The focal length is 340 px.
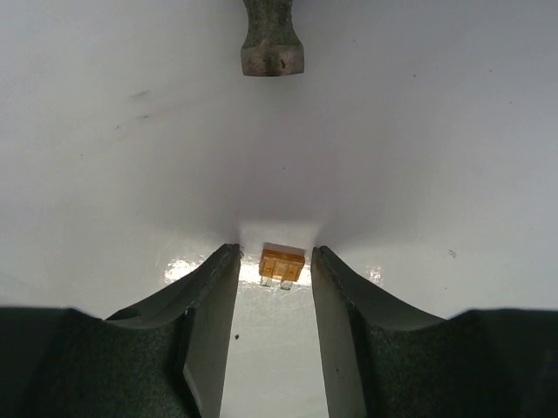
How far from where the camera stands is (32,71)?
120mm

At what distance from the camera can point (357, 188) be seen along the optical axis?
0.456ft

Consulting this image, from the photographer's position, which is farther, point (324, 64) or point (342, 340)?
point (324, 64)

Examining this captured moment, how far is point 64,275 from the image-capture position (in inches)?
6.19

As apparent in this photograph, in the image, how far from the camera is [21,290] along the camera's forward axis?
0.16 metres

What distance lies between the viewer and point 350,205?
142 millimetres

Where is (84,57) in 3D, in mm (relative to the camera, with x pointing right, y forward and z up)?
(-69, 118, 53)

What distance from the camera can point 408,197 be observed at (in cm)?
14.1

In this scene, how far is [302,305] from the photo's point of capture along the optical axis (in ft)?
0.54

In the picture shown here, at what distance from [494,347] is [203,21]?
0.395ft

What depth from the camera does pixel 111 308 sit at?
16.6cm

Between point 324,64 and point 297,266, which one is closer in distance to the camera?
point 324,64

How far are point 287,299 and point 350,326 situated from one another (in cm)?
9.5

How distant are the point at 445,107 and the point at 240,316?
128 millimetres

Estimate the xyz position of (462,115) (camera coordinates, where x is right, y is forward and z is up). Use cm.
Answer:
(6.7, 12.6, 3.6)

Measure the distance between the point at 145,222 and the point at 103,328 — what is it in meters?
0.11

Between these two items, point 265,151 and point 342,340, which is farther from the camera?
point 265,151

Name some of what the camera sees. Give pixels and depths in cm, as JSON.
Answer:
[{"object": "orange fuse", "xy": [282, 263], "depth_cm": 15.1}]
